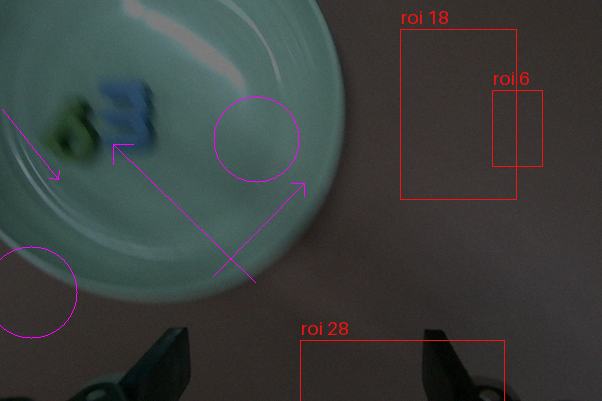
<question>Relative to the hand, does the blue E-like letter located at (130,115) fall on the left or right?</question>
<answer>left</answer>
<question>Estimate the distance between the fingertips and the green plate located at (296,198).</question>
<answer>8 cm</answer>
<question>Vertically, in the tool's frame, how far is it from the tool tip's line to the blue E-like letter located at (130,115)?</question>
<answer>10 cm up</answer>
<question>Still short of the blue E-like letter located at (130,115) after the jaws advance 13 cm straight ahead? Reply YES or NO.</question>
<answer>NO</answer>
